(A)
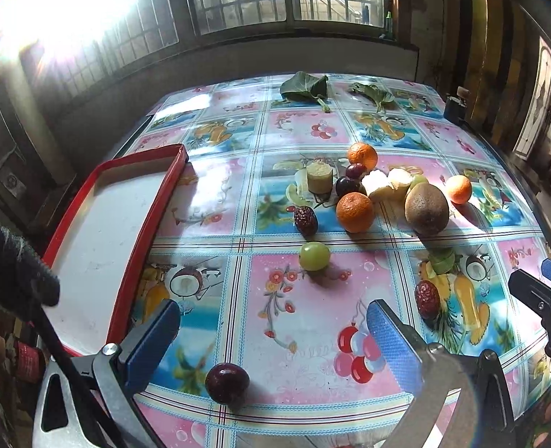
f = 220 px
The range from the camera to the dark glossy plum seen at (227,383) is 11.4 centimetres.
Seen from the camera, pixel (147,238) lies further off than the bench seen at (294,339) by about 5.3 centimetres.
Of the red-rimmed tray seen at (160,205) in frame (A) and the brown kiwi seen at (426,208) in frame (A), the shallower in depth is the brown kiwi.
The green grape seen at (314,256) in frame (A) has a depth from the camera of 17.2 centimetres.
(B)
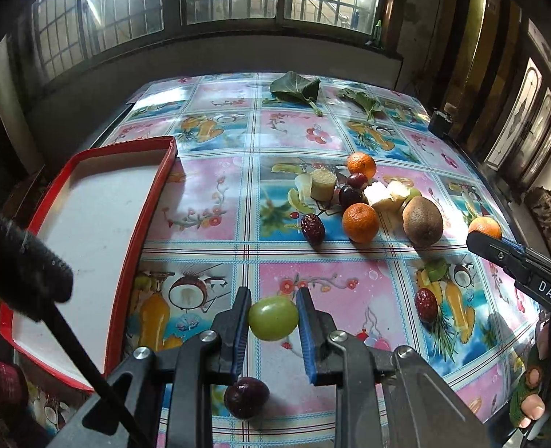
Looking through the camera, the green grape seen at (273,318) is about 10.1 centimetres away.
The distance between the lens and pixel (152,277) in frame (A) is 19.2 centimetres.
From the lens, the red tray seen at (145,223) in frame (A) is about 19.8 centimetres away.
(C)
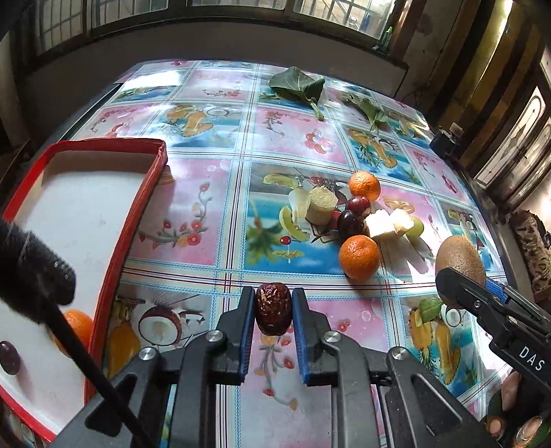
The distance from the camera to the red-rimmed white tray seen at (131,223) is 14.4 centimetres.
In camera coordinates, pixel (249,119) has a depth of 30.1 centimetres.
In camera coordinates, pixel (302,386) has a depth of 12.6 centimetres.
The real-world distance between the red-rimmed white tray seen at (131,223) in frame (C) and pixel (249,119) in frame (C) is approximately 22.9 centimetres.
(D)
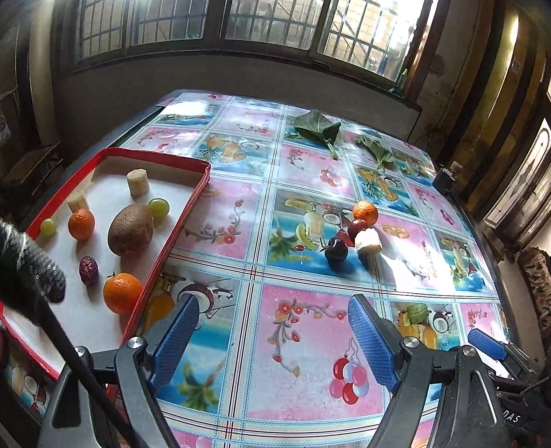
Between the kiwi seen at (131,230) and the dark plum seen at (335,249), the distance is 20.6 centimetres.
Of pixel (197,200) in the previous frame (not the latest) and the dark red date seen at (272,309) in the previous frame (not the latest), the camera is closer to the dark red date seen at (272,309) in the previous frame (not the latest).
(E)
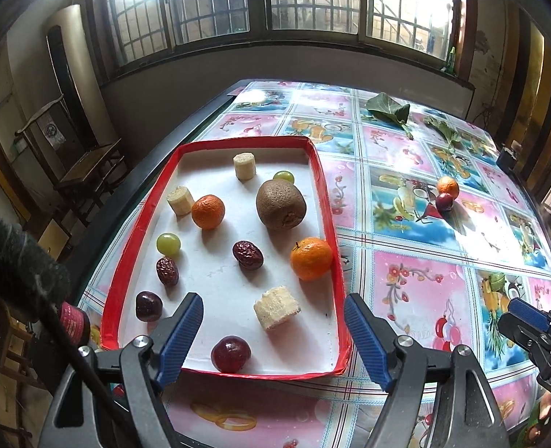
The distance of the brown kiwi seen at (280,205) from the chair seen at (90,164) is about 136.0 centimetres.
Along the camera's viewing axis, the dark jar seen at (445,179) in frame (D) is 43.9 centimetres out.
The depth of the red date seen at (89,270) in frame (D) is 15.2 centimetres.
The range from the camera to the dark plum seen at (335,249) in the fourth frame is 23.4 centimetres.
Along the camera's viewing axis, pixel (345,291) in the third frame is 17.7 centimetres out.
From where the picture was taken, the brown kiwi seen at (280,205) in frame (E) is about 20.4 centimetres away.
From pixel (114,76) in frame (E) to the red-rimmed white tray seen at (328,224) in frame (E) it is 206.7 centimetres.
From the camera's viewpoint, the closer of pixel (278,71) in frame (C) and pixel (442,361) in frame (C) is pixel (442,361) in frame (C).
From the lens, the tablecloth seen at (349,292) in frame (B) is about 17.7 centimetres away.
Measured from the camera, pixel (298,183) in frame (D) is 33.2 centimetres away.
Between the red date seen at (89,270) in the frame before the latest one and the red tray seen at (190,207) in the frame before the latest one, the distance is 12.5 centimetres.
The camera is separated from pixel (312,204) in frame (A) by 23.0 centimetres.
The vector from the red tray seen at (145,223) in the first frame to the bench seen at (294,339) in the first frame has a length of 17.5 centimetres.
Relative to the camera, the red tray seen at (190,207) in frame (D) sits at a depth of 22.4 centimetres.
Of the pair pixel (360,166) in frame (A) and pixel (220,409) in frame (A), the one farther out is pixel (360,166) in frame (A).
